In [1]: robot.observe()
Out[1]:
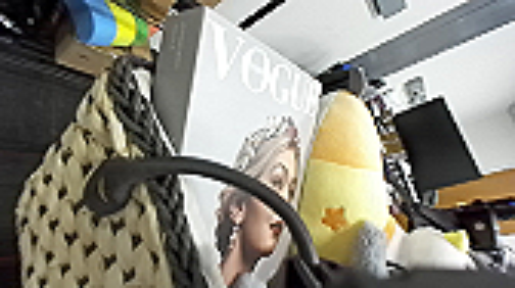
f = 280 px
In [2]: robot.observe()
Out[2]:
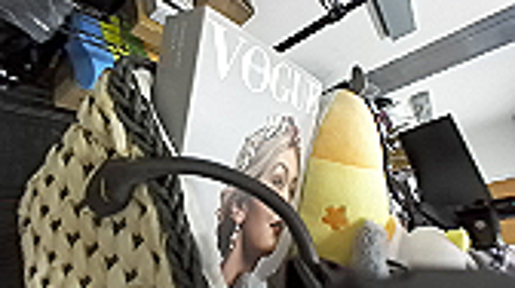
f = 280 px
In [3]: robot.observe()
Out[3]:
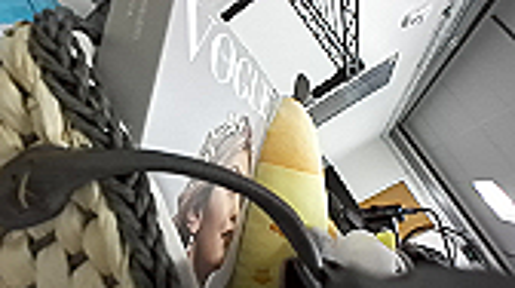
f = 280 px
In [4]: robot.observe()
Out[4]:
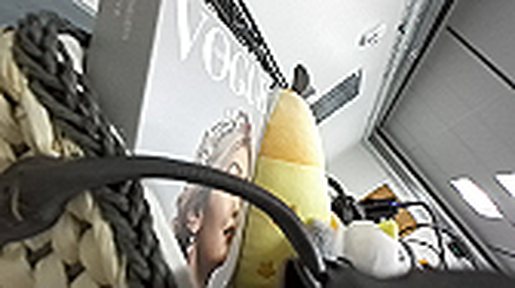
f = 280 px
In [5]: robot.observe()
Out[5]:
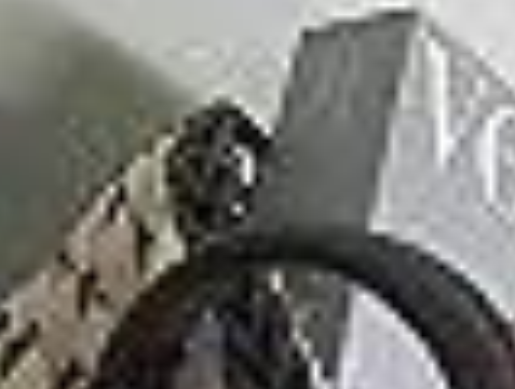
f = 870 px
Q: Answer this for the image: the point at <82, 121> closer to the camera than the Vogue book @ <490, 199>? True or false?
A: false
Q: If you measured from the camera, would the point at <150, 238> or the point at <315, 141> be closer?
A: point at <150, 238>
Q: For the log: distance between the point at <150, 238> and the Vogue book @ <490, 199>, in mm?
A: 111
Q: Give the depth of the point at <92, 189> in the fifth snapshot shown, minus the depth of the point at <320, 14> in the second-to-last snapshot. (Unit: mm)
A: -597
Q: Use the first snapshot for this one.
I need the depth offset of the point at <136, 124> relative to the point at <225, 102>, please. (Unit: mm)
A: -29
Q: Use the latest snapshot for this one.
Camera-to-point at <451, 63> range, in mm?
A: 252
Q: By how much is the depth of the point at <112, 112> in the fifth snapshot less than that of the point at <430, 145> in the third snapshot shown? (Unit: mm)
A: 2969
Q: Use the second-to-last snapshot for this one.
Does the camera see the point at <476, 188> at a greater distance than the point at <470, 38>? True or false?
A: true
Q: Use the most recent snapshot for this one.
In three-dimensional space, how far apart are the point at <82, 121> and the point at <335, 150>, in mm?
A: 186
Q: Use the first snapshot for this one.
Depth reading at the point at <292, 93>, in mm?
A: 240
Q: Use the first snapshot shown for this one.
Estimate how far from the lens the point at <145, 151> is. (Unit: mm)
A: 165
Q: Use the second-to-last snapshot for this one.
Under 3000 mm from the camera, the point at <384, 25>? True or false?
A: true
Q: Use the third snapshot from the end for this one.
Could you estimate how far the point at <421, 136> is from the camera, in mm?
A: 3457
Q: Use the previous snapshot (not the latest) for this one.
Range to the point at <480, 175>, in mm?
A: 2514
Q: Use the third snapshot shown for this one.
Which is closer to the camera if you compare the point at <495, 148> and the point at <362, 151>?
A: point at <495, 148>
